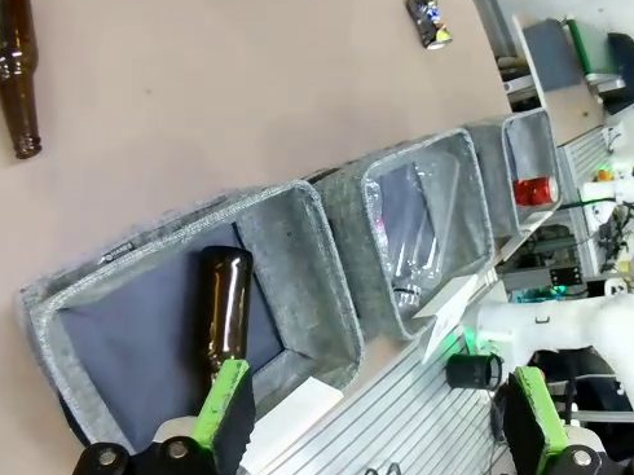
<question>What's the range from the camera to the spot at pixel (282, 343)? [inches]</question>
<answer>19.4in from the camera.</answer>
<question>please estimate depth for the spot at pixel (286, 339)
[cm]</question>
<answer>Maybe 48.9cm.</answer>
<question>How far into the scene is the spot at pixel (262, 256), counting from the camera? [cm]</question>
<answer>Around 47.5cm.</answer>
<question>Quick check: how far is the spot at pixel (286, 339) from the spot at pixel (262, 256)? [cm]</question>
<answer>That's roughly 9.3cm.</answer>
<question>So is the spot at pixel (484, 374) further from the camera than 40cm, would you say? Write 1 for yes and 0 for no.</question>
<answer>1</answer>
